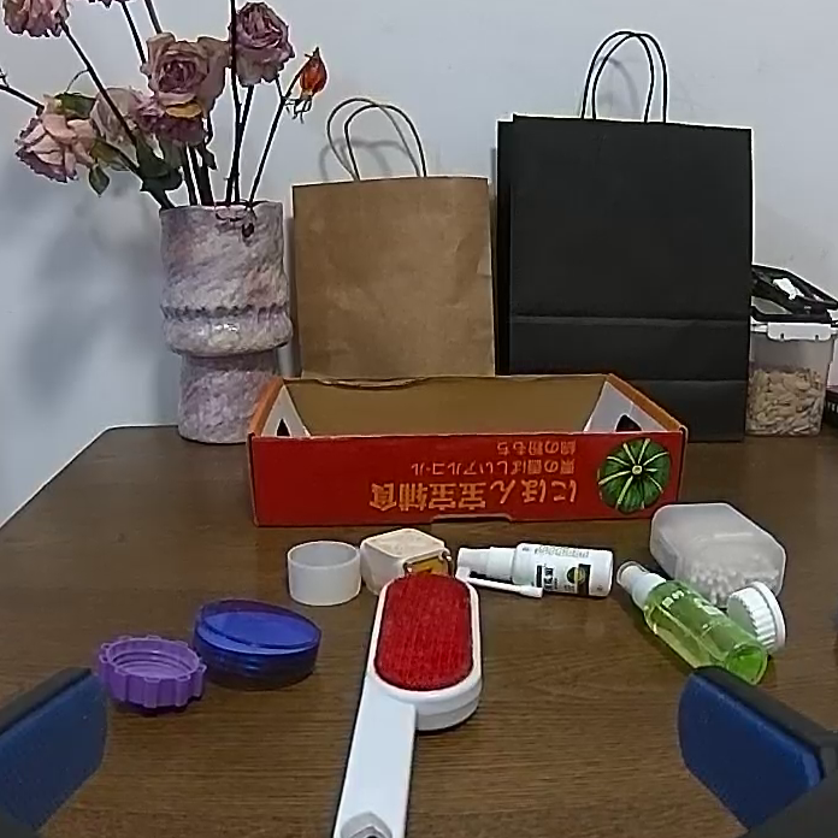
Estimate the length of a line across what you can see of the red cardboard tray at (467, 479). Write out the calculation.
True size ≈ 32.7 cm
Opposite edges: (246, 453), (686, 448)
Size in pixels = √((686 - 246)² + (453 - 448)²) = 440 px
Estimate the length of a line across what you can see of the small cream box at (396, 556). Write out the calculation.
True size ≈ 5.2 cm
Opposite edges: (361, 569), (442, 541)
Size in pixels = √((442 - 361)² + (569 - 541)²) = 86 px
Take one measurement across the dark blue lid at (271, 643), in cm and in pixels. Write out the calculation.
True size ≈ 6.4 cm
Opposite edges: (192, 635), (317, 648)
Size in pixels = √((317 - 192)² + (648 - 635)²) = 126 px
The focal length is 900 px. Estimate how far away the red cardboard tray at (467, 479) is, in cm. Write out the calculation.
Distance = focal length · true size / size in pixels = 900 · 32.7 / 440 = 66.9 cm
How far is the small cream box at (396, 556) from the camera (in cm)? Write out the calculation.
Distance = focal length · true size / size in pixels = 900 · 5.2 / 86 = 54.4 cm
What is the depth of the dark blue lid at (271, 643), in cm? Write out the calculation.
Distance = focal length · true size / size in pixels = 900 · 6.4 / 126 = 45.7 cm
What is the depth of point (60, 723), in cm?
11.9
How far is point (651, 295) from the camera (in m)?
0.857
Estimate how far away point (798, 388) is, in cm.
89.0
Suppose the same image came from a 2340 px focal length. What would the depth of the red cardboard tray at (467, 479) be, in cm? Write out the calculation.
Distance = focal length · true size / size in pixels = 2340 · 32.7 / 440 = 173.9 cm
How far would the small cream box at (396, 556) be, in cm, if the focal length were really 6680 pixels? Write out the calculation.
Distance = focal length · true size / size in pixels = 6680 · 5.2 / 86 = 403.9 cm
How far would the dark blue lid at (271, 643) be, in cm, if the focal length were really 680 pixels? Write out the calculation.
Distance = focal length · true size / size in pixels = 680 · 6.4 / 126 = 34.5 cm
